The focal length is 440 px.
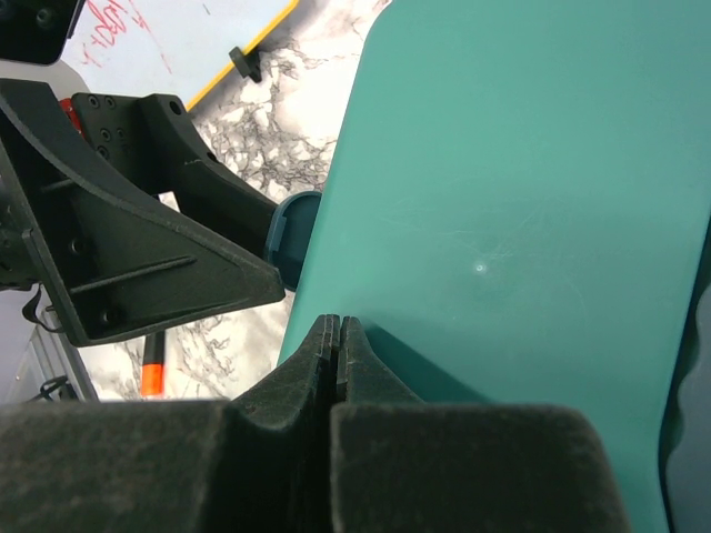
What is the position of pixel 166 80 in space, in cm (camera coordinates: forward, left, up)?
(51.4, 23.0, 22.6)

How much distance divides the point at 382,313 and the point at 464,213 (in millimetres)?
43

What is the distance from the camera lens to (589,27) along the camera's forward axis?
0.407ft

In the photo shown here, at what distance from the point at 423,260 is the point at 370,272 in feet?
0.067

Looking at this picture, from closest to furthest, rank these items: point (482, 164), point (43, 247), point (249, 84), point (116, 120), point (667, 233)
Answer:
point (667, 233) → point (482, 164) → point (43, 247) → point (116, 120) → point (249, 84)

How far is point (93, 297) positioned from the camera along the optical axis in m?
0.172

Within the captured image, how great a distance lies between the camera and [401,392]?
0.082 metres

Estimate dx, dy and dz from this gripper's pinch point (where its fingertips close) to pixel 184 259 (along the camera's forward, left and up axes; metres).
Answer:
(0.018, 0.061, 0.023)

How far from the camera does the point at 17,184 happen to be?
152mm

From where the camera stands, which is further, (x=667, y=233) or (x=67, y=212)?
(x=67, y=212)

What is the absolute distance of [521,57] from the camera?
135mm

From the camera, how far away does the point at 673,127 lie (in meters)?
0.108

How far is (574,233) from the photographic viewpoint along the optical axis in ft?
0.383

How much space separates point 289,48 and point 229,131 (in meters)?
0.116

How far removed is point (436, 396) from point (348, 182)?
8.5cm

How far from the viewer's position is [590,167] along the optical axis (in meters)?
0.118

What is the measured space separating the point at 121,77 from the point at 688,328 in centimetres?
61.2

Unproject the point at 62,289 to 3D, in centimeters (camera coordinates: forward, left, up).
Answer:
(16.3, 11.2, -0.7)

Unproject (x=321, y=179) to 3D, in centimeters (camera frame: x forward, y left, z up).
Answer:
(40.0, 3.4, 8.3)

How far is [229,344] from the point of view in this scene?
436mm

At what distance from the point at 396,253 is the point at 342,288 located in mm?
24

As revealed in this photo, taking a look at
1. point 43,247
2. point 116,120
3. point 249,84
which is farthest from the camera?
point 249,84

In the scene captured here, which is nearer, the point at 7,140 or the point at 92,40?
the point at 7,140

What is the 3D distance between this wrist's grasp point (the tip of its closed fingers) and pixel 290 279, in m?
0.058

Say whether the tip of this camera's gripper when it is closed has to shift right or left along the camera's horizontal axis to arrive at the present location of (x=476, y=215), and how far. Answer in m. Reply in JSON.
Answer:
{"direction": "right", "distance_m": 0.042}

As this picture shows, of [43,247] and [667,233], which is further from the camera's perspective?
[43,247]

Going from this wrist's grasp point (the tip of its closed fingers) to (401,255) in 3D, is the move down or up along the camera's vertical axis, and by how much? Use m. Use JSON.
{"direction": "up", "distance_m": 0.024}
